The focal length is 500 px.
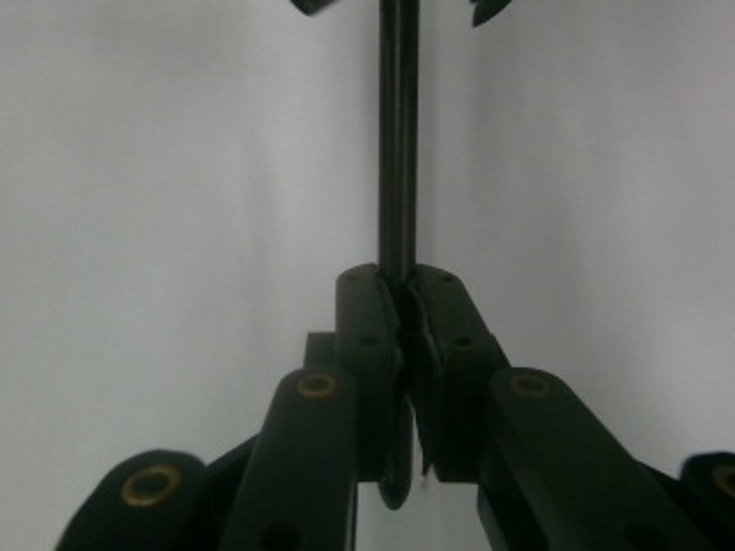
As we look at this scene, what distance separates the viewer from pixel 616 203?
0.527ft

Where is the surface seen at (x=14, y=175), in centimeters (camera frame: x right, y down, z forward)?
(-10.8, -3.1, 14.8)

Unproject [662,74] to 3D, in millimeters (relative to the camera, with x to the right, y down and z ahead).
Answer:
(103, -70, 177)

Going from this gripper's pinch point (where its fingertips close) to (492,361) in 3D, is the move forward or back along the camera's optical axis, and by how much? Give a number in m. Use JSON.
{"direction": "back", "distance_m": 0.036}

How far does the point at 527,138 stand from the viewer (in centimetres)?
16.5

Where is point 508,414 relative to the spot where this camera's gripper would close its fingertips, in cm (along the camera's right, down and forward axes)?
(1.4, 1.1, -4.8)

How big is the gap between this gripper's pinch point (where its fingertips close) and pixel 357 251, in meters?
0.04

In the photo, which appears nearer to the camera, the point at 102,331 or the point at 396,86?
the point at 396,86

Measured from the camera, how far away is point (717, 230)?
0.528 ft

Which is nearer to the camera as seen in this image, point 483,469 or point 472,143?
point 483,469

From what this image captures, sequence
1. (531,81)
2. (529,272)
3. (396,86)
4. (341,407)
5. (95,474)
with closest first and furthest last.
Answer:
1. (341,407)
2. (396,86)
3. (95,474)
4. (529,272)
5. (531,81)

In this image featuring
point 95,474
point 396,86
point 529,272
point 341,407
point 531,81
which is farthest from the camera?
point 531,81

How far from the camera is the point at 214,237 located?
14.7 centimetres

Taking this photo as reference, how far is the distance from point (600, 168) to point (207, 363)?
13.6 centimetres

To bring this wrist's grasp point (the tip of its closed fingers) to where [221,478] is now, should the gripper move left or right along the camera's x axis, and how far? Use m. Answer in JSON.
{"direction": "left", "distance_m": 0.024}

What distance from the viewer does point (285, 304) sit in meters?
0.14

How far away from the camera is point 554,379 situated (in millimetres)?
73

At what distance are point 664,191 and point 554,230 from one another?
0.134 ft

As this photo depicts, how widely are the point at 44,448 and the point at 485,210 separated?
0.462ft

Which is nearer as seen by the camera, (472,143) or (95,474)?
(95,474)

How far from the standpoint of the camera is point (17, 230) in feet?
0.47

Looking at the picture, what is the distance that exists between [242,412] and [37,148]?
4.14 inches

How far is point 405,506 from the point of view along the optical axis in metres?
0.12

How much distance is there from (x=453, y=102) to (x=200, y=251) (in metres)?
0.10

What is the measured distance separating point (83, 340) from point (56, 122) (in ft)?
0.24

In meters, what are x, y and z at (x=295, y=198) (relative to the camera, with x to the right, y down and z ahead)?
(-0.022, -0.024, 0.152)

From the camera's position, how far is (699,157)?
168 mm
